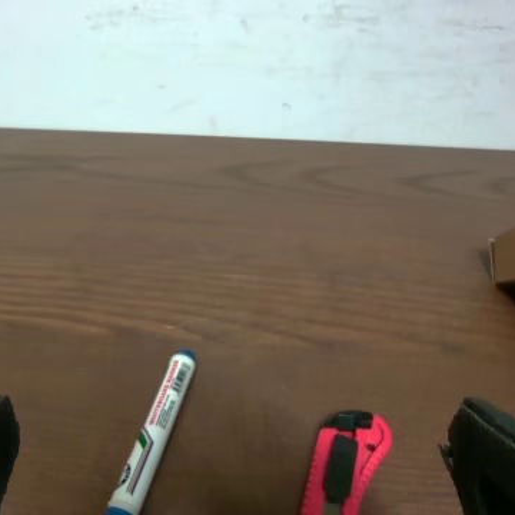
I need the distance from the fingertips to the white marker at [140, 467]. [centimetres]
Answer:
15.4
